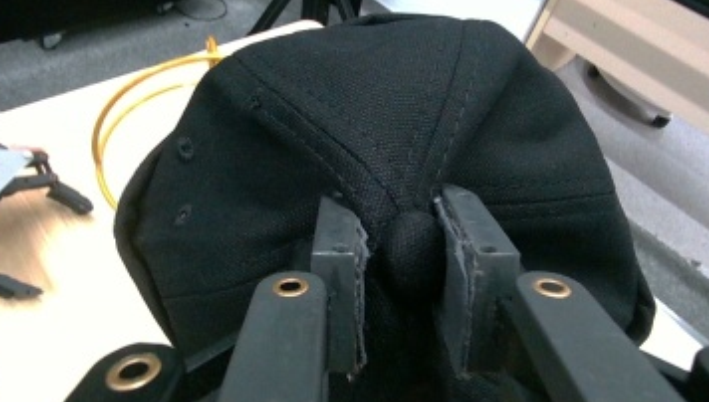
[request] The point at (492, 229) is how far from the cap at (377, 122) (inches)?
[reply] ~1.6 in
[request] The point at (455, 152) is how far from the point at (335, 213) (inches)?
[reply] ~1.5 in
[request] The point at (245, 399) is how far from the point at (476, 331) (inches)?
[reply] ~1.8 in
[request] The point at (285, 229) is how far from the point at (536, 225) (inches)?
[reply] ~2.7 in
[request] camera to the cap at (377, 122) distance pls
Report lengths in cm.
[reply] 10.7 cm or so.
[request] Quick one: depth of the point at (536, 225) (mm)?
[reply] Around 118 mm.
